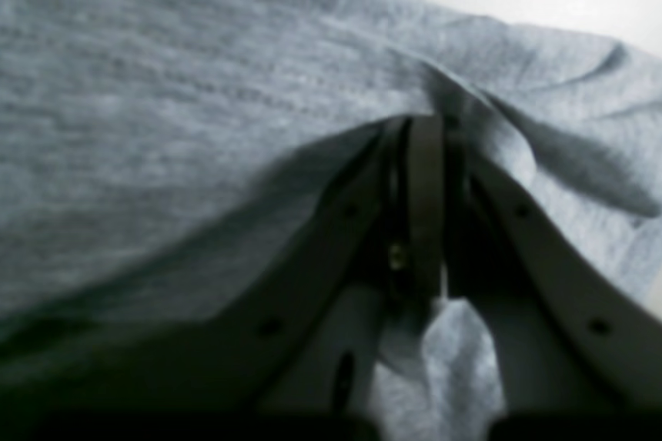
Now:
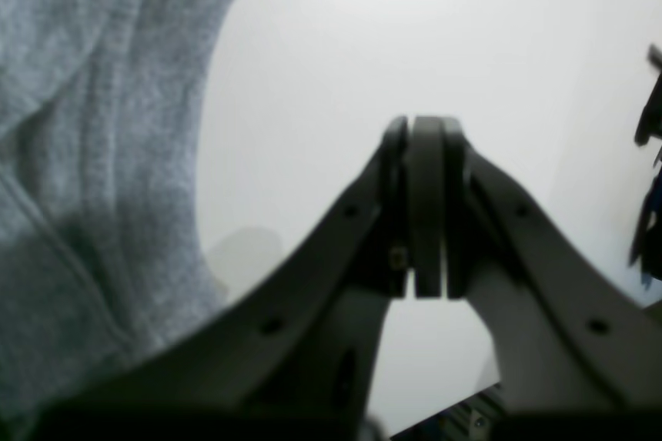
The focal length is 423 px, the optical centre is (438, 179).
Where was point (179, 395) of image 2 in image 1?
on the gripper
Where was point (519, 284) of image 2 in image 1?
on the gripper
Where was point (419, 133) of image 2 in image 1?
on the gripper
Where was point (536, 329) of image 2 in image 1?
on the gripper
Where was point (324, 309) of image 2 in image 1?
on the gripper
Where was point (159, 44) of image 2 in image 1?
hidden
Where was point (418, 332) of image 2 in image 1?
out of view
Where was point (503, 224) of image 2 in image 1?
on the gripper
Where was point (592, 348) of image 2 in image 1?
on the gripper
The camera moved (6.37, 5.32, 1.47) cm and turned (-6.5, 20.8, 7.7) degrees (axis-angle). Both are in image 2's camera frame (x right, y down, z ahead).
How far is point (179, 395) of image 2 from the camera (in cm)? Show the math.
Same point in image 1: it moves with the camera, so can't triangulate
Depth by eye ≈ 4.7 cm
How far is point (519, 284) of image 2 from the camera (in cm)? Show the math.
Same point in image 1: it moves with the camera, so can't triangulate
Depth by eye ≈ 7.2 cm
